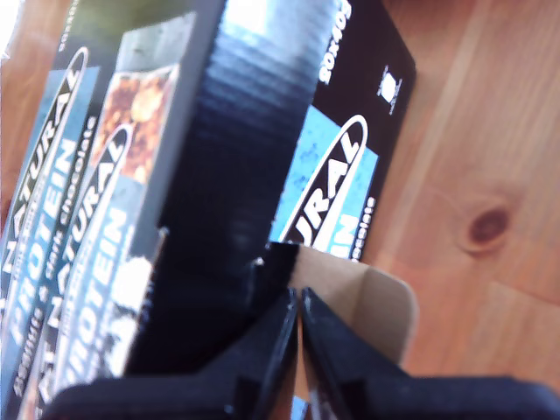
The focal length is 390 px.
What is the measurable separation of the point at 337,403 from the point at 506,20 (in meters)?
0.174

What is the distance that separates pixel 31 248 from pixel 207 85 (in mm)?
110

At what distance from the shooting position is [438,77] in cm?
18.2

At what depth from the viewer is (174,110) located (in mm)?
94

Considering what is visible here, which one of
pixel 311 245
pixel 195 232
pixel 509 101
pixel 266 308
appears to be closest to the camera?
pixel 195 232

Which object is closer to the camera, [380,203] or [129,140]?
[129,140]

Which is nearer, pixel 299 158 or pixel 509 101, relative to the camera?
pixel 299 158

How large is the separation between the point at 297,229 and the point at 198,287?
0.146ft

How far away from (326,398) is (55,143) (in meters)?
0.138

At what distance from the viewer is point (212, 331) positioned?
0.327 feet

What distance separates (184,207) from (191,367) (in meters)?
0.040

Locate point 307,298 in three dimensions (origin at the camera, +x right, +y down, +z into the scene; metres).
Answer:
(0.007, 0.025, 0.120)

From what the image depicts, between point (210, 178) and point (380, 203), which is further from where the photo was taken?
point (380, 203)

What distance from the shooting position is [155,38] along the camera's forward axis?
0.108 meters

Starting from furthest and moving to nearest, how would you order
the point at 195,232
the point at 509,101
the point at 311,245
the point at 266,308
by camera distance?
the point at 509,101 → the point at 311,245 → the point at 266,308 → the point at 195,232

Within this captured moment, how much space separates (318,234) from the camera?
0.468 feet

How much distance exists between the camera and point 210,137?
0.302 ft

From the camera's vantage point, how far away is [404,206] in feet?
0.599

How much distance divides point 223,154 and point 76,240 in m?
0.060

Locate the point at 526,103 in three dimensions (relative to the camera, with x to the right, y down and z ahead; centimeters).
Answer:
(9.8, -4.5, 16.2)

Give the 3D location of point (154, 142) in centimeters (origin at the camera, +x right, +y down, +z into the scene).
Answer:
(-3.2, -1.8, 9.8)

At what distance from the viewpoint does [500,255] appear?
16.0 cm

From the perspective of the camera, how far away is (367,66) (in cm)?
14.3
